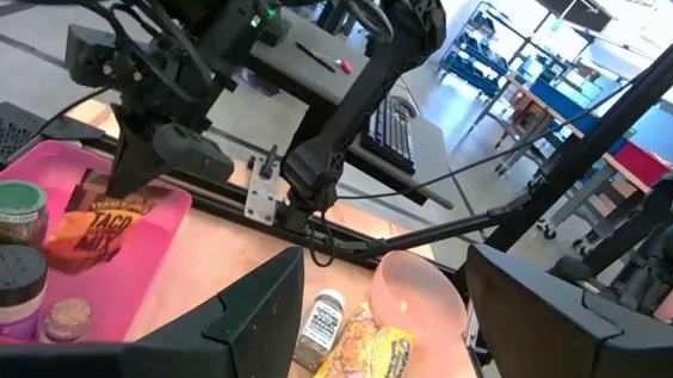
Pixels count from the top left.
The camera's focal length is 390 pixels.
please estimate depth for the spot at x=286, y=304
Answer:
About 9 centimeters
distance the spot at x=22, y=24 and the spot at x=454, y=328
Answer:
About 282 centimeters
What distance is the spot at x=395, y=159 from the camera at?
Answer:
About 95 centimeters
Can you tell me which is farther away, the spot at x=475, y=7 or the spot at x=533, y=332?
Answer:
The spot at x=475, y=7
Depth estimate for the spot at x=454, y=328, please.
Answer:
About 61 centimeters
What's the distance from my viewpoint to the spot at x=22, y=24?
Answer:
About 224 centimeters
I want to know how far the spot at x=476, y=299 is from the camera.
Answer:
About 10 centimeters
